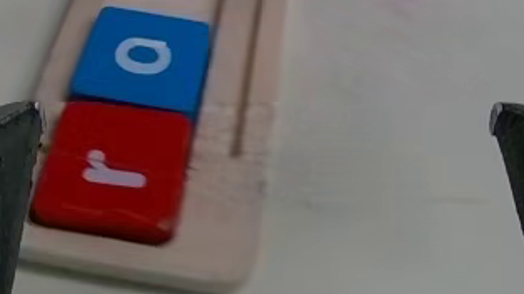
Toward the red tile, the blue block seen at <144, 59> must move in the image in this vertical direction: down.
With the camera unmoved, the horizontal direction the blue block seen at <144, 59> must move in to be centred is right.
